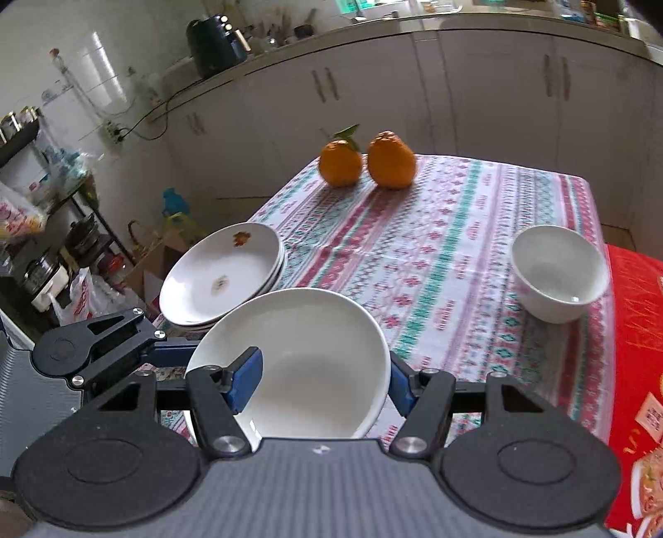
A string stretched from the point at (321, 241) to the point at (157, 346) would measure 296 mm.
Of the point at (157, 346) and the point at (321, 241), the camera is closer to the point at (157, 346).
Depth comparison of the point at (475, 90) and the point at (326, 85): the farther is the point at (326, 85).
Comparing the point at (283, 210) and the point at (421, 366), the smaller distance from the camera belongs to the point at (421, 366).
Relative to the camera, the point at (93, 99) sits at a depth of 1154 mm.
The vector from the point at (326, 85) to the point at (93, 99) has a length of 1362 mm.
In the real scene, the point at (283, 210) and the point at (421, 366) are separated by 365 mm, point to point.
